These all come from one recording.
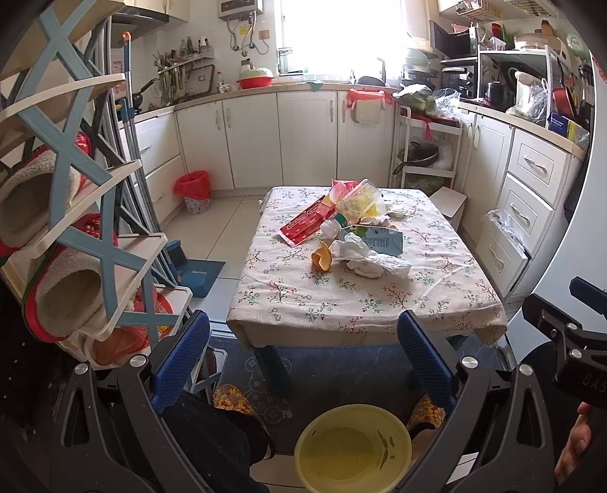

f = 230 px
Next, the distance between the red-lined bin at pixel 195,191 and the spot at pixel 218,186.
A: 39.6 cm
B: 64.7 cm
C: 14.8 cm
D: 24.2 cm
D: 24.2 cm
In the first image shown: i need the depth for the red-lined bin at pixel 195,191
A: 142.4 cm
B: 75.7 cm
A: 142.4 cm
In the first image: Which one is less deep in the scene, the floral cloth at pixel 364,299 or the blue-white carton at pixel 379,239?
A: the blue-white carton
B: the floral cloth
B: the floral cloth
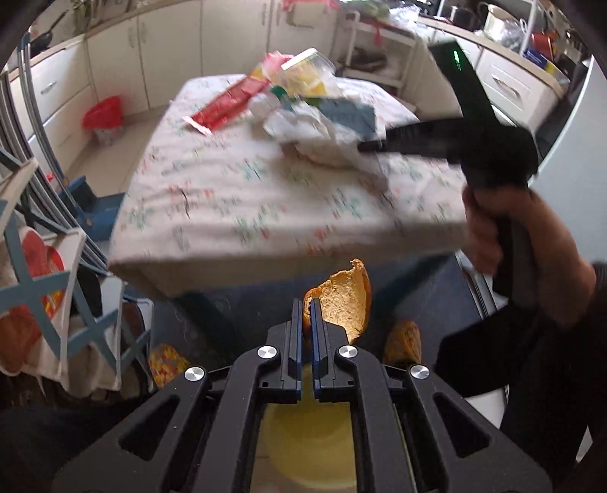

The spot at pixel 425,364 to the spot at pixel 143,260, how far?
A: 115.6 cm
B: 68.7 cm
B: 68.7 cm
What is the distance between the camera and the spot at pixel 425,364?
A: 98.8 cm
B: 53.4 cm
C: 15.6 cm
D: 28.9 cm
B: 53.4 cm
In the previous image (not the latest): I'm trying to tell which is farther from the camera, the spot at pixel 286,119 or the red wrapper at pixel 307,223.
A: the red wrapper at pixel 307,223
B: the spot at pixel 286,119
B: the spot at pixel 286,119
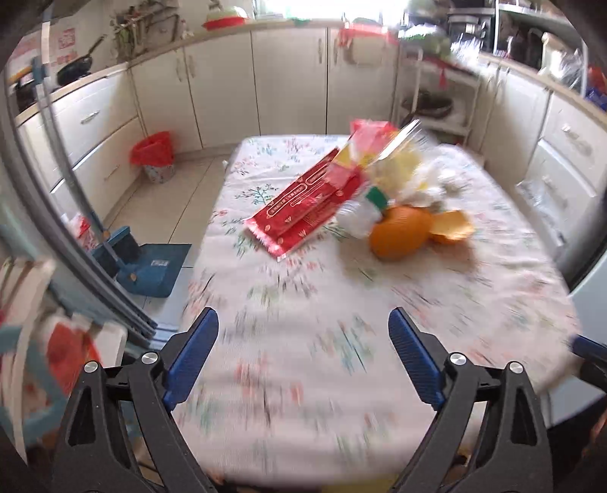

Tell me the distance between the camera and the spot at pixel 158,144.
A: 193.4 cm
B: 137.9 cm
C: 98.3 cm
C: 98.3 cm
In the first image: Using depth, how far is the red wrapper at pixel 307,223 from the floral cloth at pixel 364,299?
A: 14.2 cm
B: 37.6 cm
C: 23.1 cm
C: 23.1 cm
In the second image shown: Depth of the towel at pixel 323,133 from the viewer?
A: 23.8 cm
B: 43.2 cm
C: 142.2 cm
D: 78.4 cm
A: 23.8 cm
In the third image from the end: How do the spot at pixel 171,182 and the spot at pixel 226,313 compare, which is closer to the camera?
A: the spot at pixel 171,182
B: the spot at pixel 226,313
B: the spot at pixel 226,313
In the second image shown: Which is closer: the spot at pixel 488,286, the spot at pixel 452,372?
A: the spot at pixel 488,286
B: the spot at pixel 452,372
B: the spot at pixel 452,372
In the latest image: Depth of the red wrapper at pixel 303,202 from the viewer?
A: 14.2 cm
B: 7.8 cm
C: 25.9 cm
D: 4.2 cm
C: 25.9 cm
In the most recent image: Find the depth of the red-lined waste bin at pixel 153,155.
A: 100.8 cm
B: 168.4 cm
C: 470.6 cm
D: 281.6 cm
A: 100.8 cm
